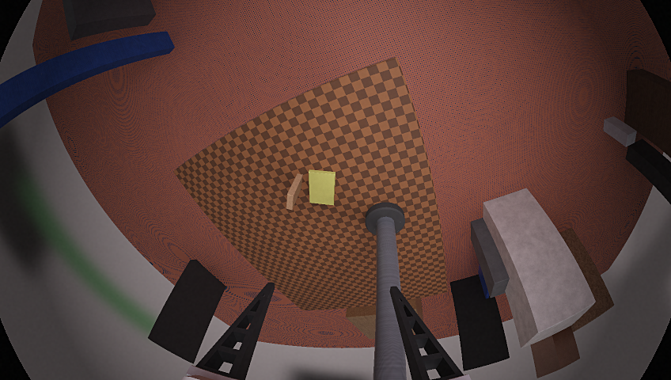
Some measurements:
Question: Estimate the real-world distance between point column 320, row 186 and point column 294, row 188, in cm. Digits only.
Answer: 6

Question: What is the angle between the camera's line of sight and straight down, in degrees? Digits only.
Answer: 36

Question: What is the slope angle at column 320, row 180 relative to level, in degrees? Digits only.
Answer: 0

